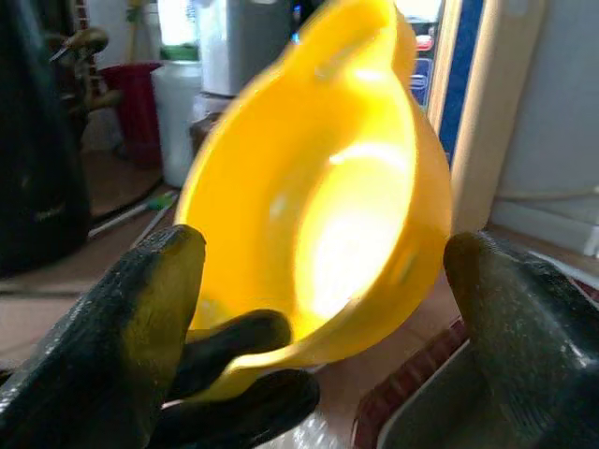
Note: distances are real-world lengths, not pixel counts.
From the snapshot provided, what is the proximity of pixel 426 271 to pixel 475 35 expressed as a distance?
0.928ft

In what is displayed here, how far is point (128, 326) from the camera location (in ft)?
0.203

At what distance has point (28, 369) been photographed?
0.174ft

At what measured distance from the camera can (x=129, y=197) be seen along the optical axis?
20.22 inches

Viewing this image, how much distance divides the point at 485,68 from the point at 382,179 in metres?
0.217

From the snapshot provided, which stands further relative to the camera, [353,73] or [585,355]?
[353,73]

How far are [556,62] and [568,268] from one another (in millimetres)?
220

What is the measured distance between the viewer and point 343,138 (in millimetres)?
169

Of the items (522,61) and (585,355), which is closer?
(585,355)

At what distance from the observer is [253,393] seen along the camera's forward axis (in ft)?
0.386

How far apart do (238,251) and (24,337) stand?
22.0cm

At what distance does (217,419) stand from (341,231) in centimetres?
8.8

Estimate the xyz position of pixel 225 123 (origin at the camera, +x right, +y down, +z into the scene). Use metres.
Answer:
(-0.034, -0.044, 0.169)

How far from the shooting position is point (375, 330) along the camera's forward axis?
9.7 cm

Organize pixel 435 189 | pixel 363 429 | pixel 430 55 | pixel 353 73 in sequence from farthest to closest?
pixel 430 55
pixel 363 429
pixel 353 73
pixel 435 189

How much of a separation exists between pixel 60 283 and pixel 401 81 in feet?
1.180

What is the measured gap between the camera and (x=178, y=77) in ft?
1.619

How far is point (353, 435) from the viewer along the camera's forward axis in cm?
22.0

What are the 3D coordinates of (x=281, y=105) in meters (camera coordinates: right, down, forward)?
(-0.008, -0.052, 0.167)

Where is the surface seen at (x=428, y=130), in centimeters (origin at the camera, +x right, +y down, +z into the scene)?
(3.3, -2.3, 9.6)

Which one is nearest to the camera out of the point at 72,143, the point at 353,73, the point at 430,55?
the point at 353,73

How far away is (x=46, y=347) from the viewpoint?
0.056 metres
